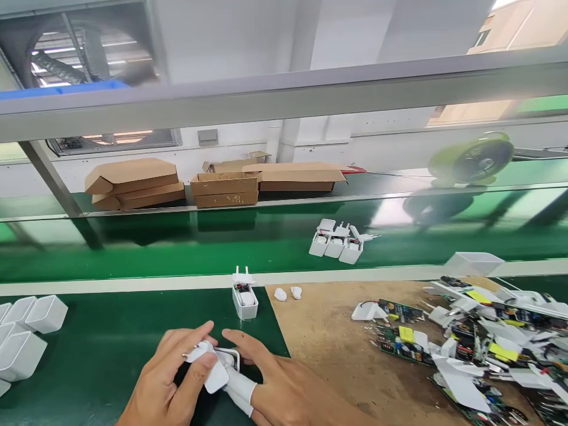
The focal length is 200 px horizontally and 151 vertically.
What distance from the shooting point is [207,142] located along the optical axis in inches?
74.30

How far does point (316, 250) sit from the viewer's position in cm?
56.2

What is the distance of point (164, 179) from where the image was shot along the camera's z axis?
0.67 metres

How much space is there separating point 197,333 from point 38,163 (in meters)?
0.82

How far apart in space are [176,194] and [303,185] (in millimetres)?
557

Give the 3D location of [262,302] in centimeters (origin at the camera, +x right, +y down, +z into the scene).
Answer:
(-4.1, 22.5, 39.5)

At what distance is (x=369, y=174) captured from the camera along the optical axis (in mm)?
1325

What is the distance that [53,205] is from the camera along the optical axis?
2.567ft

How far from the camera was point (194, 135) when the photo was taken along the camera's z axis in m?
1.78

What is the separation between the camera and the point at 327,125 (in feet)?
6.01

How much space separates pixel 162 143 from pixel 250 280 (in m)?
2.16

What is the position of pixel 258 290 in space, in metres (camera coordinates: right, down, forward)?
(-0.051, 0.210, 0.419)

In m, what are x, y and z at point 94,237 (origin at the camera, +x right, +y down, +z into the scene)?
(-0.859, 0.164, 0.684)

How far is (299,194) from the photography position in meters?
1.00

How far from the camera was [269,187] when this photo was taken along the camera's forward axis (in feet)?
3.08
